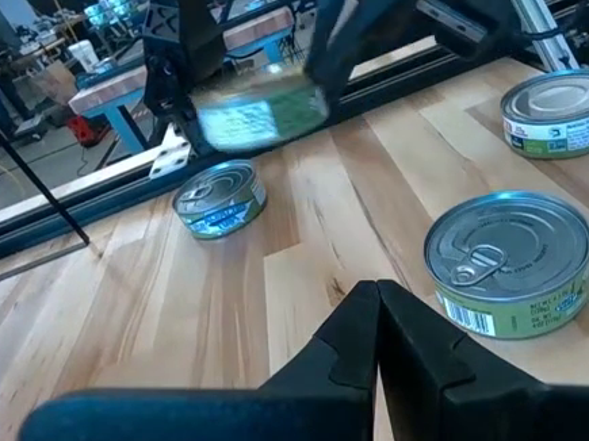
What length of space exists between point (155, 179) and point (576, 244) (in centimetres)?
45.0

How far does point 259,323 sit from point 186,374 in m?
0.055

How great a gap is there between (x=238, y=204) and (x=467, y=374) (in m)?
0.351

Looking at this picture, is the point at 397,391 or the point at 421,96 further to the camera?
the point at 421,96

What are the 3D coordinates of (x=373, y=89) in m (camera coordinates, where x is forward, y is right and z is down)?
(0.506, 0.092, -0.152)

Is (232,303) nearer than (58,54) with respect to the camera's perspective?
Yes

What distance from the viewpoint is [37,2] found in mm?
4436

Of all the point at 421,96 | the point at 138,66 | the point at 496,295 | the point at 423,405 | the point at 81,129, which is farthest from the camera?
the point at 81,129

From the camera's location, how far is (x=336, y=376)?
60 mm

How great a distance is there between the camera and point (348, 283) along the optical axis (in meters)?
0.294

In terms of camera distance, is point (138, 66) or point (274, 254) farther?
point (138, 66)

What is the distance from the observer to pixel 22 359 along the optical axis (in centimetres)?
37.6

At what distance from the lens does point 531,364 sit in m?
0.197

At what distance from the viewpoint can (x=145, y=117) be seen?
163.9 cm

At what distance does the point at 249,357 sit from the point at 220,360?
22 mm

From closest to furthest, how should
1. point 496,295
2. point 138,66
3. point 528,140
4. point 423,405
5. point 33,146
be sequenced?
1. point 423,405
2. point 496,295
3. point 528,140
4. point 138,66
5. point 33,146

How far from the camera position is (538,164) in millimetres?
314

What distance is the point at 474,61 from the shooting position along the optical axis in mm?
489

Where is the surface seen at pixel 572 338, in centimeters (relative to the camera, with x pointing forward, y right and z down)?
(19.8, 13.5, 5.8)

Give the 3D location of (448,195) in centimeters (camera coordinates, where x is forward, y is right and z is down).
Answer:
(32.6, 11.8, -1.9)

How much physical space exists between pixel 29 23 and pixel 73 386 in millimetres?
5220

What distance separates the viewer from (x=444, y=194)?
0.330m

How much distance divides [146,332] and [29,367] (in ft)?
0.343
